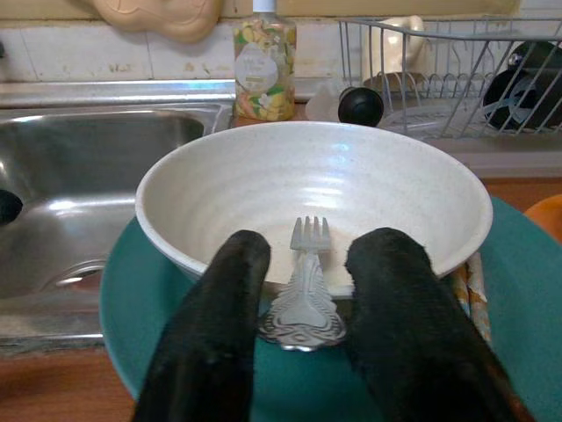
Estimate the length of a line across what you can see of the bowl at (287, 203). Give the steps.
Actual size: about 15.3 cm
Opposite edges: (140, 183), (487, 231)
Size in pixels = sqrt((487 - 140)^2 + (231 - 183)^2) = 350 px
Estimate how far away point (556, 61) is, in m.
0.330
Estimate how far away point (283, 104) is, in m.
0.468
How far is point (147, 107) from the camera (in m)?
0.522
